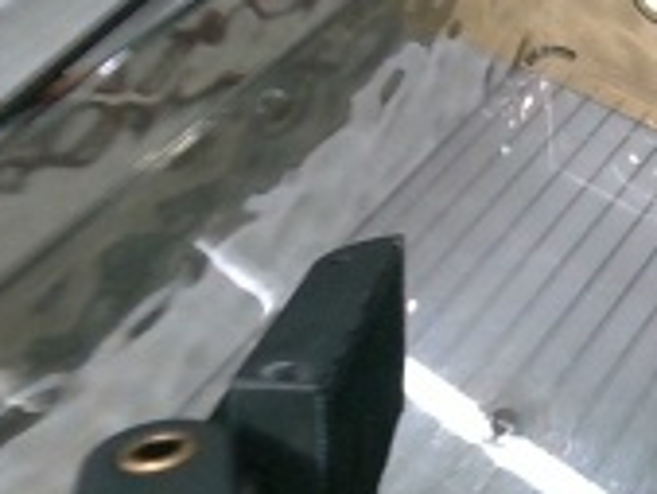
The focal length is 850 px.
What's the additional depth of point (56, 52) compared with point (577, 375), in metres? 0.119
point (83, 215) vs point (604, 313), which is further away point (604, 313)
Does the camera see point (499, 211) from a shorter distance than point (5, 453)? No.
I want to know how far point (367, 56) is from the camera. I need it in metres. 0.228
Point (604, 313) is how far from point (56, 52), in metres? 0.224
I'm wondering how far point (367, 56) is from point (577, 375). I need it in metres. 0.102
